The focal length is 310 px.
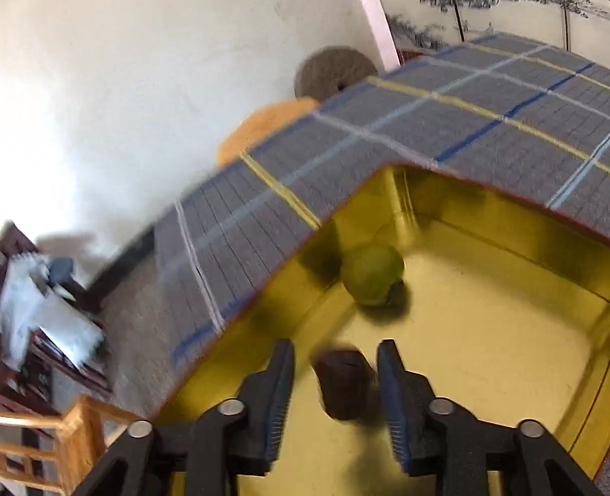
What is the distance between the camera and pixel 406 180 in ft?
0.609

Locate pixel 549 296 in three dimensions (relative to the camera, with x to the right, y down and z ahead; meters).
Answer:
(0.137, 0.025, 0.132)

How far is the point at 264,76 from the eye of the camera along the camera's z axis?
53.50 inches

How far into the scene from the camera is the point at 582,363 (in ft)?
0.337

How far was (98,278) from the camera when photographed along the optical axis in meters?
1.574

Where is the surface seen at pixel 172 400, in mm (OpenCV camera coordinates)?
(-74, 81, 143)

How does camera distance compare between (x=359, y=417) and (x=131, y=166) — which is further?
(x=131, y=166)

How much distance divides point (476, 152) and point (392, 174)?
11.0 cm

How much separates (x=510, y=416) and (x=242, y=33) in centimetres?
159.3

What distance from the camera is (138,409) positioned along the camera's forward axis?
3.304ft

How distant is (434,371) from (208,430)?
0.399ft

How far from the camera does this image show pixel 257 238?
0.882 feet

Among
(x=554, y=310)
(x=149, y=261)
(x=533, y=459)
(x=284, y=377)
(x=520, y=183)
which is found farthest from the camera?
(x=149, y=261)

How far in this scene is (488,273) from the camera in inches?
6.29

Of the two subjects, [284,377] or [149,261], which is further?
[149,261]

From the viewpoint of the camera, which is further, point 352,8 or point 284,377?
point 352,8

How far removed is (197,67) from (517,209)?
1.495m

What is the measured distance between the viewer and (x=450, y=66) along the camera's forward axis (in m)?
0.362

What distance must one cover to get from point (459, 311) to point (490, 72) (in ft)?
1.188

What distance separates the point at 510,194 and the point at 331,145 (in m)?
0.219

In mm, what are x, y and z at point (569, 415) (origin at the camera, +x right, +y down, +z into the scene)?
(127, 80, 91)

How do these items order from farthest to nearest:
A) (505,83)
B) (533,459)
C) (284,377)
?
1. (505,83)
2. (284,377)
3. (533,459)

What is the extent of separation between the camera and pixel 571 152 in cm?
18.6
